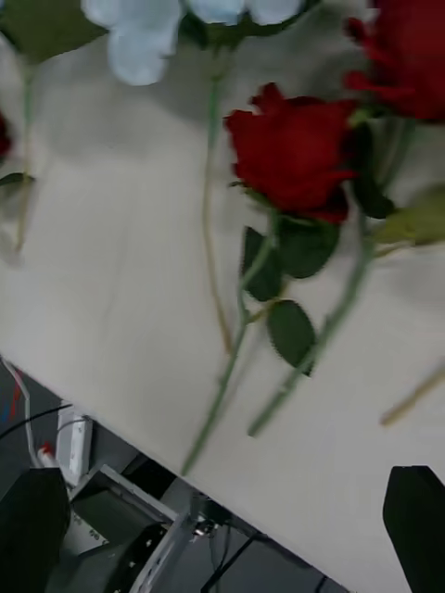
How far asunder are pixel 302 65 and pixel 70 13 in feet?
0.613

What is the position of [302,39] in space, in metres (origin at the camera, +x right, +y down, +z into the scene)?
(0.058, -0.178, 0.248)

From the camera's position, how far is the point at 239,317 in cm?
28.9

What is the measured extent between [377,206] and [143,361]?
239 millimetres

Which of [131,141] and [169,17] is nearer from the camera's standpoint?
[169,17]

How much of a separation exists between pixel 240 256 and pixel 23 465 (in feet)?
6.287

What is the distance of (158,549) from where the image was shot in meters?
0.515

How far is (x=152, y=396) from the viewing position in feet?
1.115

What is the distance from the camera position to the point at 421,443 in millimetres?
237

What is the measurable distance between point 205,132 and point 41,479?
268mm

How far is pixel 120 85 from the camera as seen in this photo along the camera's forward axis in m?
0.324

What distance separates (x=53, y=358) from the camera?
40.2 cm

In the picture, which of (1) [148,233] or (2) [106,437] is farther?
(2) [106,437]

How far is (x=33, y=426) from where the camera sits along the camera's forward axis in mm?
1658

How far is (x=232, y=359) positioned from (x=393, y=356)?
119 millimetres

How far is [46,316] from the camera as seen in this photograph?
40.0 centimetres

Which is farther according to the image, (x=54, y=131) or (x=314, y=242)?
(x=54, y=131)

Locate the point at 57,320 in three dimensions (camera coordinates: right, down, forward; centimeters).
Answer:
(-17.4, 2.4, 39.2)

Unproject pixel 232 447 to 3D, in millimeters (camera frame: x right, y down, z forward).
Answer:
(12, 125, 305)

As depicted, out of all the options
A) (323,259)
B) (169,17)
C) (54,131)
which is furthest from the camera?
(54,131)

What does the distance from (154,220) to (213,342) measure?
118mm

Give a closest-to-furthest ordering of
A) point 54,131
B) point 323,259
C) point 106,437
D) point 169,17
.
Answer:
point 169,17 < point 323,259 < point 54,131 < point 106,437

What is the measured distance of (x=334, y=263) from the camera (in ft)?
0.827
